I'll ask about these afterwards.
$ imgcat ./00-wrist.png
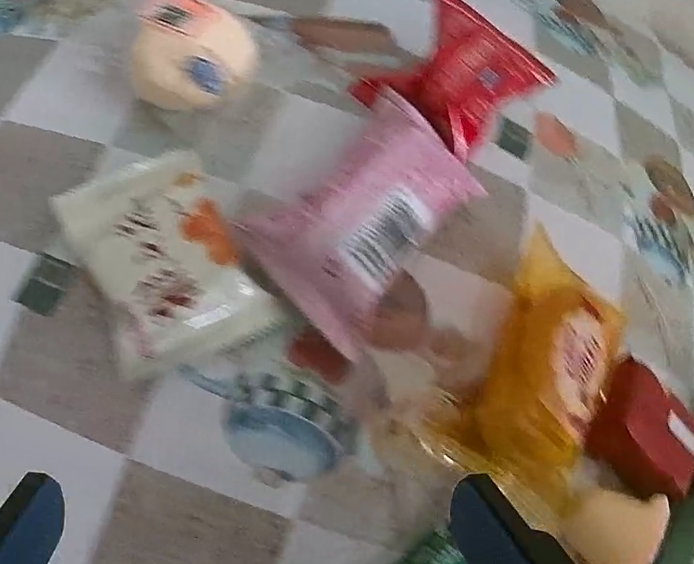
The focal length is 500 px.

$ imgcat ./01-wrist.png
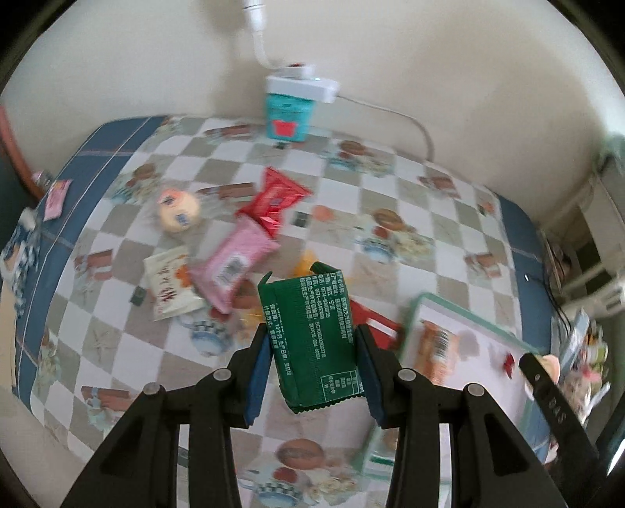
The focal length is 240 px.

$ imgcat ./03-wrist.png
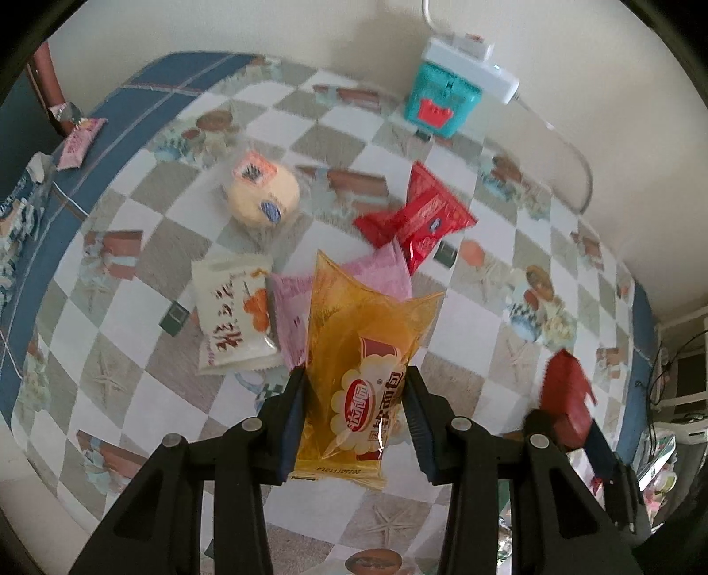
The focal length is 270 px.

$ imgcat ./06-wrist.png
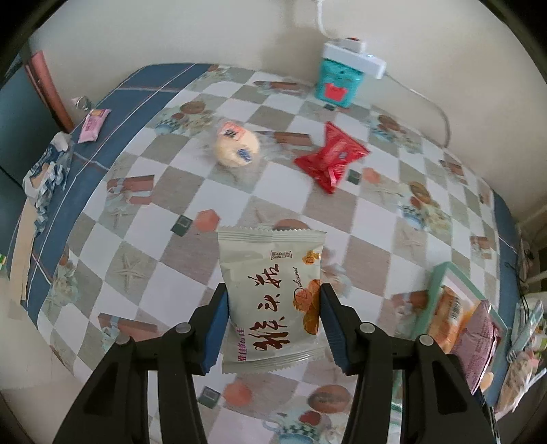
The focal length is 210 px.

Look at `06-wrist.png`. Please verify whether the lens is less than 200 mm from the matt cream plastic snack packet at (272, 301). Yes.
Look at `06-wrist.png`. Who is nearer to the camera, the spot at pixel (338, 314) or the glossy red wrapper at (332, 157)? The spot at pixel (338, 314).
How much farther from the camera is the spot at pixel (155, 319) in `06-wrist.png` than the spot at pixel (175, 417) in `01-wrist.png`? 132 mm.
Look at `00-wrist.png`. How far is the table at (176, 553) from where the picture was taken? 154 mm.
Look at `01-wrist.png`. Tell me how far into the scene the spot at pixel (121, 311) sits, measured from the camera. 232 mm.
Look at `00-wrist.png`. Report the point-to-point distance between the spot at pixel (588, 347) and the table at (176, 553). 173 mm.
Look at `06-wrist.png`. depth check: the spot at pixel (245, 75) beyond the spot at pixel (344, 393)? Yes.
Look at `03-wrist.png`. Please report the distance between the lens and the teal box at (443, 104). 244 mm.
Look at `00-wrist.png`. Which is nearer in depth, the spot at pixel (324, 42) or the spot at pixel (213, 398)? The spot at pixel (213, 398).
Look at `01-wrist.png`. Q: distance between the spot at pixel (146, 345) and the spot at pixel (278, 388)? 164 mm.
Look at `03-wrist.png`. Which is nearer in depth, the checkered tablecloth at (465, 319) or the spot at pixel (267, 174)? The spot at pixel (267, 174).
